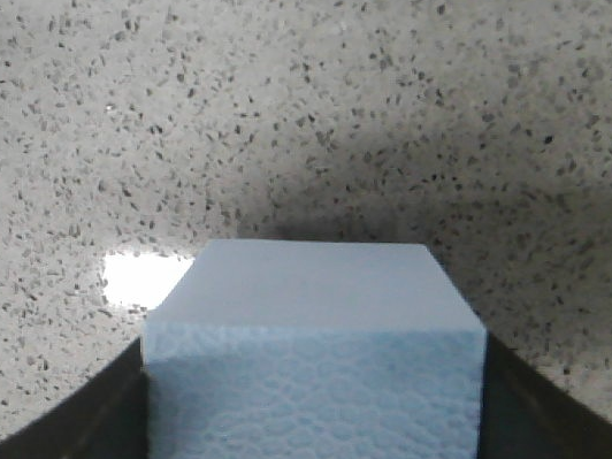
How much distance separates the camera from the spot at (31, 66)? Give it in millimetres. Leave out the unit.
166
i need the depth for the spot at (559, 35)
Give it in millimetres. Leave out the unit.
150
How much farther off is the spot at (15, 307) than the spot at (570, 78)? Give it in millimetres. Leave out the unit.
27
Compute the depth difference, the spot at (581, 292) minus the spot at (451, 402). Give it in millimetres. Leave out the unit.
58
Can you tell if the spot at (154, 203) is more than 90 millimeters away from the camera? Return a boolean.
True
